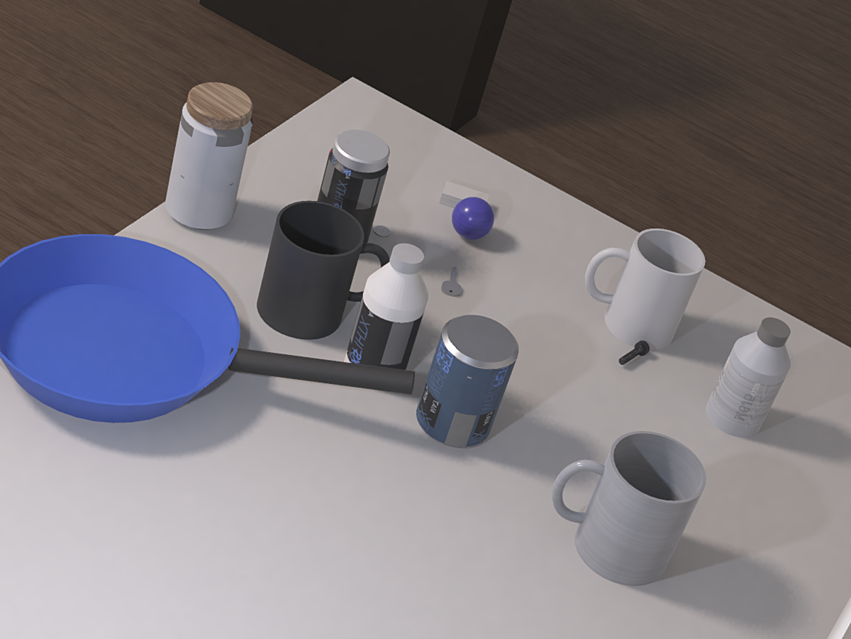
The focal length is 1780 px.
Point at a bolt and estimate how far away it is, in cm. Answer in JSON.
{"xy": [638, 350], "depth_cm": 185.6}
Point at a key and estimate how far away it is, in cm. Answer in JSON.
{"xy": [452, 285], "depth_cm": 187.7}
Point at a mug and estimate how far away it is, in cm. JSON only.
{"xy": [309, 278], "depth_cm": 170.8}
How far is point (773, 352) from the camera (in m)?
1.750
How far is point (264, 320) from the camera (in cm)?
176.2
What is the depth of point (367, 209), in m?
1.845
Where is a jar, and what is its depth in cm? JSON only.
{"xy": [356, 175], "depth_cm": 181.2}
